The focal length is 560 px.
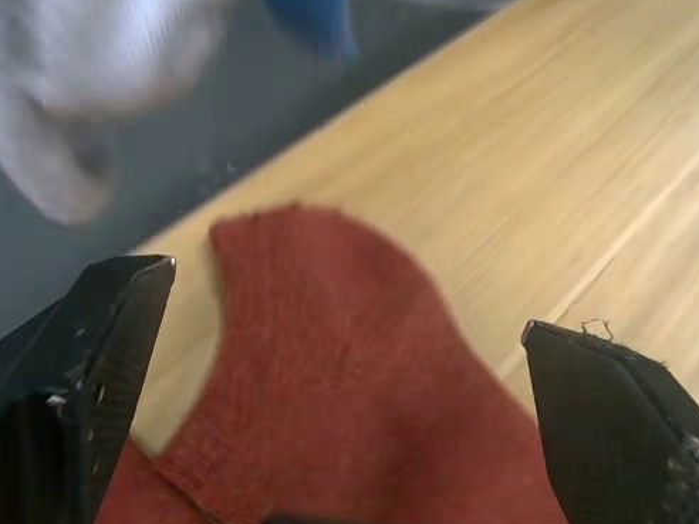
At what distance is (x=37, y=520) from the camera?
0.062m

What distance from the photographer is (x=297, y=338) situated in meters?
0.170

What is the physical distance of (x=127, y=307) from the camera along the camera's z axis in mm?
73

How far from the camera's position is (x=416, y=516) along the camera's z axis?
153 millimetres

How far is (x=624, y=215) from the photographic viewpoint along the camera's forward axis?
0.216 m

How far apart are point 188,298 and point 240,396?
1.44 inches

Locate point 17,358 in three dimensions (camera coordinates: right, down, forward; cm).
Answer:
(-3.8, 1.1, 6.2)

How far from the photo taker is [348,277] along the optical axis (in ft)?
0.600

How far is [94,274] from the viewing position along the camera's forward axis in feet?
0.257

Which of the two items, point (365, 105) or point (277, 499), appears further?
point (365, 105)

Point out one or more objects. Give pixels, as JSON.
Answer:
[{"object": "grey socks", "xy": [64, 41]}]

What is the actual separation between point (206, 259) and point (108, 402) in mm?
115

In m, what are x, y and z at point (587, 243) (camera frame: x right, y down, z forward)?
(0.086, -0.006, 0.208)

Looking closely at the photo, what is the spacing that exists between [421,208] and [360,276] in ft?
0.131

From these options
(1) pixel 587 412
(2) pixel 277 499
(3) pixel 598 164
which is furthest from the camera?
(3) pixel 598 164

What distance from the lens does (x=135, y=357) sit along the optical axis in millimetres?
78

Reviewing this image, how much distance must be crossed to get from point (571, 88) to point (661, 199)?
0.191ft

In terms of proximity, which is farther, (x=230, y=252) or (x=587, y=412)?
(x=230, y=252)
